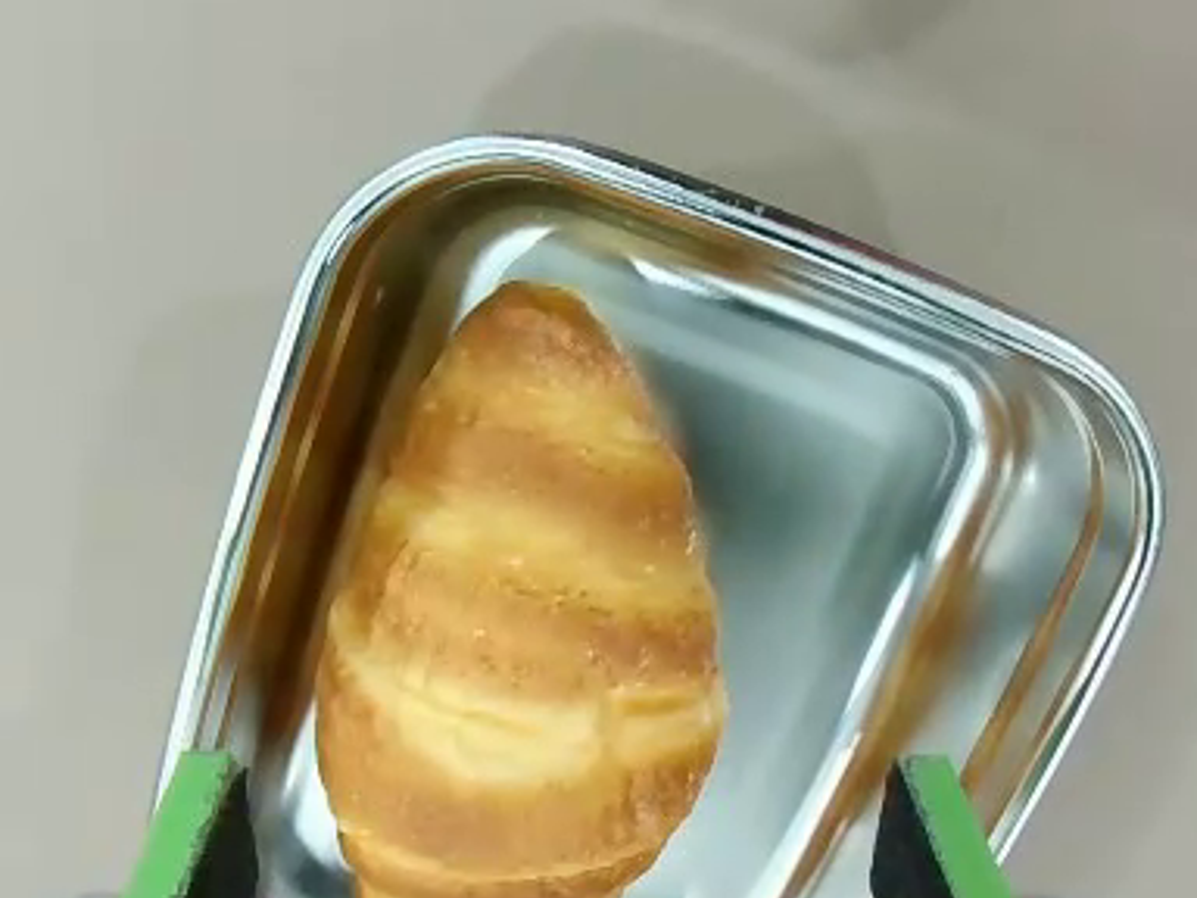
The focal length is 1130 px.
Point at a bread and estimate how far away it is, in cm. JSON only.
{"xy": [522, 640], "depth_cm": 16.9}
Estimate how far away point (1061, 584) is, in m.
0.17
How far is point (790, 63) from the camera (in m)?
0.19
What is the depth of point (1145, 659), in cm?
21.2
